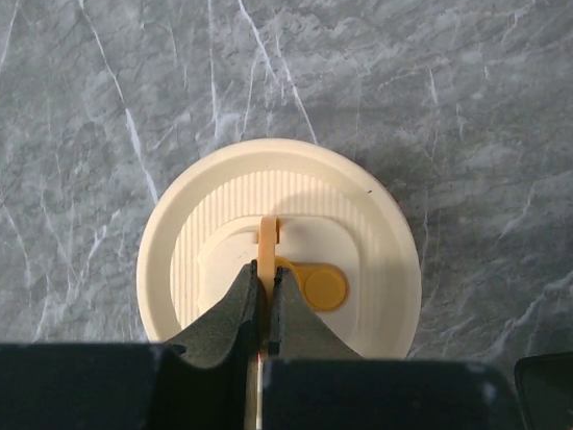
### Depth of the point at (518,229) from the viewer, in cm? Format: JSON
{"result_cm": 19.1}

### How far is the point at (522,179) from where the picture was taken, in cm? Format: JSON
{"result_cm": 19.0}

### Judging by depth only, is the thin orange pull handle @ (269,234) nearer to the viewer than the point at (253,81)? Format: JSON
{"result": true}

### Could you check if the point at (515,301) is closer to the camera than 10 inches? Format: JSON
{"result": true}

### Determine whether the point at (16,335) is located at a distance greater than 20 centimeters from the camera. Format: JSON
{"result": true}

